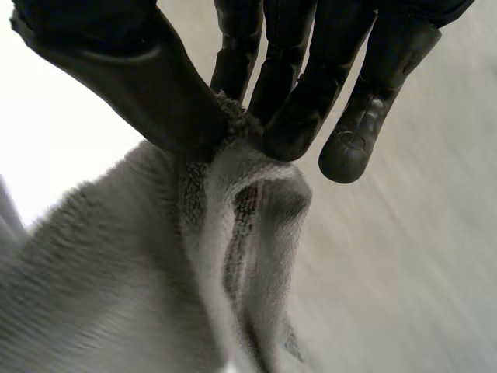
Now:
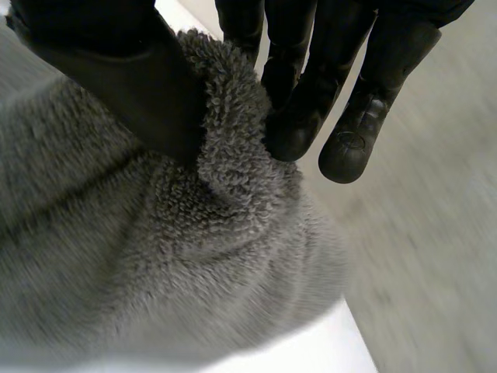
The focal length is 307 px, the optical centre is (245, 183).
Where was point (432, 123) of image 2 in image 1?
out of view
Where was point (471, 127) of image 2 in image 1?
out of view
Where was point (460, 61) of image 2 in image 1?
out of view
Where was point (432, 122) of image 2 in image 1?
out of view
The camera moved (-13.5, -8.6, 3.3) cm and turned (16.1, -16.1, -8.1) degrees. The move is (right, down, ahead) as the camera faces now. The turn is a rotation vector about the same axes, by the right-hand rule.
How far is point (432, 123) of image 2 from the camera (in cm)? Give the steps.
Match in image 1: out of view, so can't triangulate
Estimated depth ~ 59.1 cm
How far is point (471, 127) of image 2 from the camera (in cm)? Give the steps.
Match in image 1: out of view, so can't triangulate
Estimated depth ~ 55.5 cm
